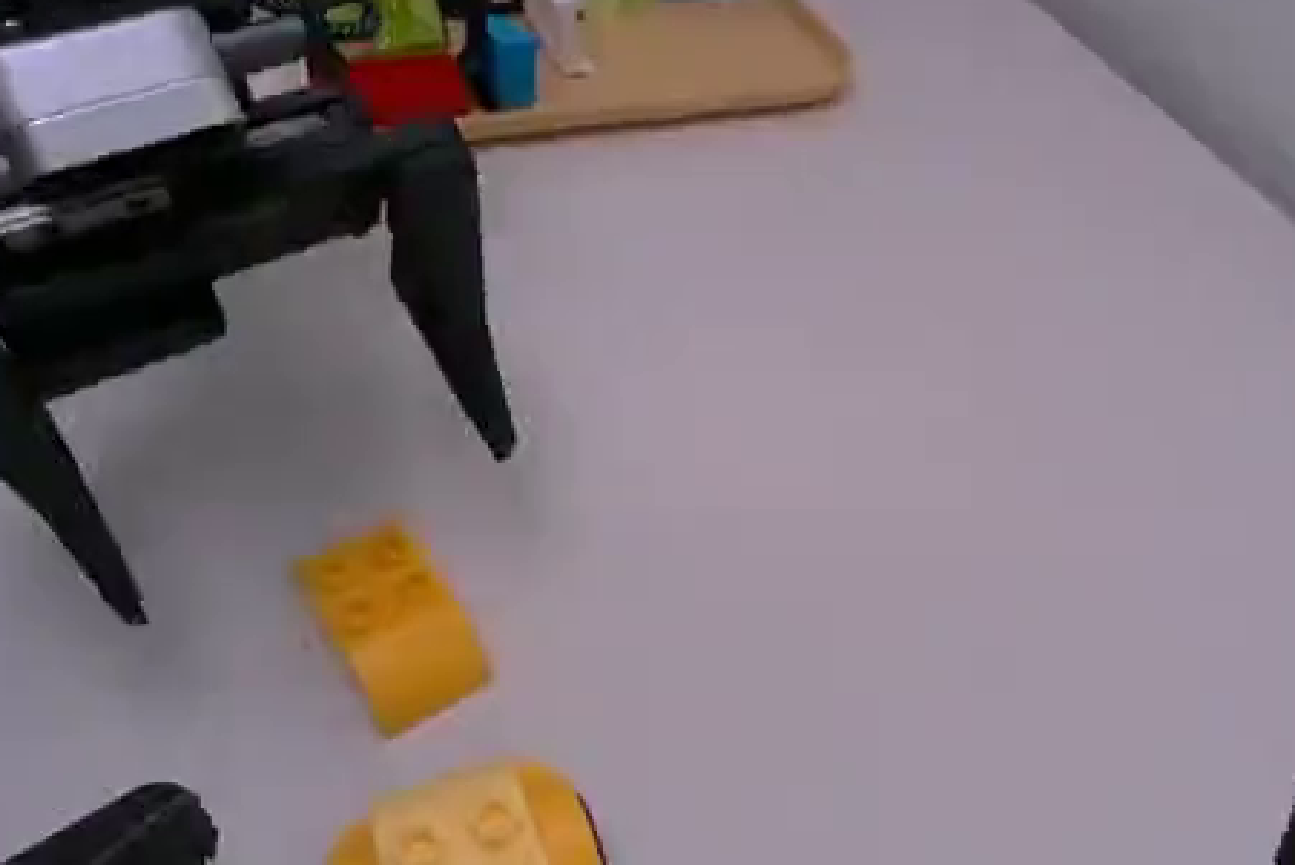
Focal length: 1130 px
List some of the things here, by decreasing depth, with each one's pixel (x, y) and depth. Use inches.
blue toy block: [512, 50]; 19.6 in
yellow toy block: [412, 650]; 11.4 in

